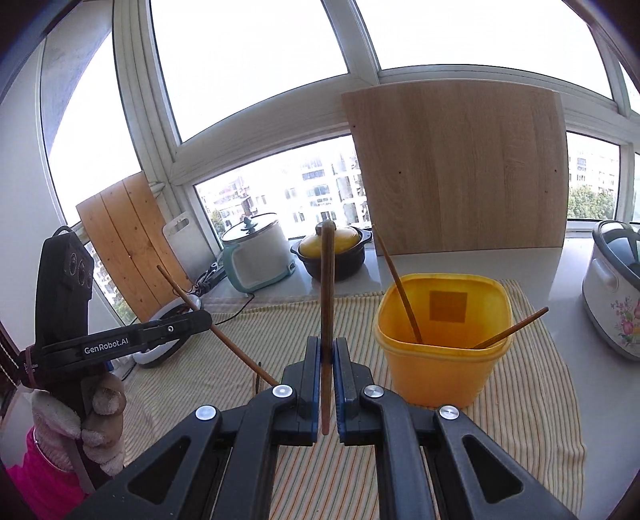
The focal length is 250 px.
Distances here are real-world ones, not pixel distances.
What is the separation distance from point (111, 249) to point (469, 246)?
961 millimetres

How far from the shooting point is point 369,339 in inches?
15.81

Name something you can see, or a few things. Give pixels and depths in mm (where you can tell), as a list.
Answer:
- floral cooker [612,304]
- yellow bin [440,372]: 206 mm

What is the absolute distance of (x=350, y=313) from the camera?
0.468m

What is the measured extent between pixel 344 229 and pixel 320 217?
0.187 meters

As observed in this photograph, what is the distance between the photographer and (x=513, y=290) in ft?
1.223

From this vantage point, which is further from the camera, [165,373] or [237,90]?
[237,90]

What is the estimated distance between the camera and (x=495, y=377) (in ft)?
0.869

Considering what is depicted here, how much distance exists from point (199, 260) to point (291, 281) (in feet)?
1.383

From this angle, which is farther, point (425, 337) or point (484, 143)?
point (484, 143)

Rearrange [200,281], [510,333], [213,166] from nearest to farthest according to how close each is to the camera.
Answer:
[510,333]
[213,166]
[200,281]

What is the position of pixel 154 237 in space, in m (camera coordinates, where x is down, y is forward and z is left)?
(-0.131, 0.646, 0.535)

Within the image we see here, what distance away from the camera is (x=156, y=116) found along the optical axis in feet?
1.834

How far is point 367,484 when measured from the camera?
0.683 feet

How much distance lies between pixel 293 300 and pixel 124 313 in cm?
53.5

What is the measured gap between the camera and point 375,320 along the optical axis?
9.61 inches

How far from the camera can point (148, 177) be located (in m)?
0.655

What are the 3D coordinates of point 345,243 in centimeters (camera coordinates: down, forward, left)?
(-7.6, 54.2, -5.2)
